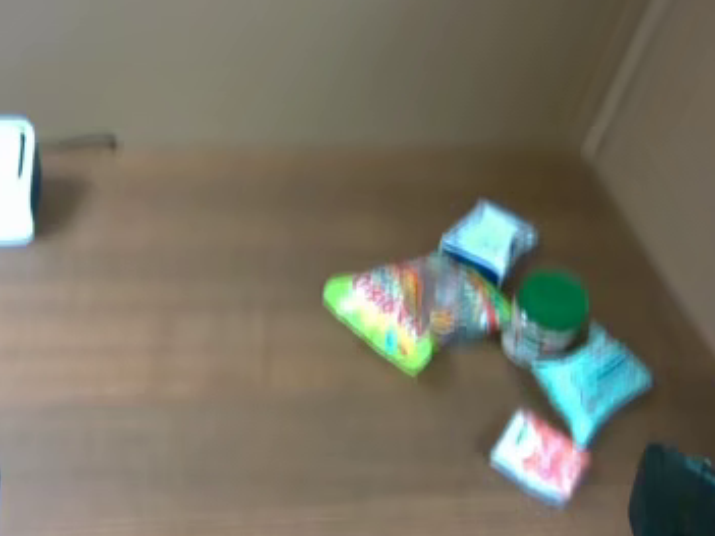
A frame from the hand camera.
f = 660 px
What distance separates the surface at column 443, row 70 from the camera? 862 millimeters
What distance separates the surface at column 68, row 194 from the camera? 794 millimeters
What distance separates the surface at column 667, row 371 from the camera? 734 millimeters
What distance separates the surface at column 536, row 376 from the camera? 705 millimeters
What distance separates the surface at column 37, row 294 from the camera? 687 millimeters
